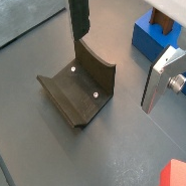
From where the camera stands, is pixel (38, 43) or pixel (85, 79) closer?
Pixel (85, 79).
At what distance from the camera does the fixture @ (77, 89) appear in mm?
About 346 millimeters.
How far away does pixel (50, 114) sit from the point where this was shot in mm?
About 330 millimeters.
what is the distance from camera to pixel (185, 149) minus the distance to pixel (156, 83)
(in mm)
About 172 millimeters.
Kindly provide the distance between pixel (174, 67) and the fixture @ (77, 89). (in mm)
About 262 millimeters.
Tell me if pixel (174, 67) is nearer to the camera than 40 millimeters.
No.
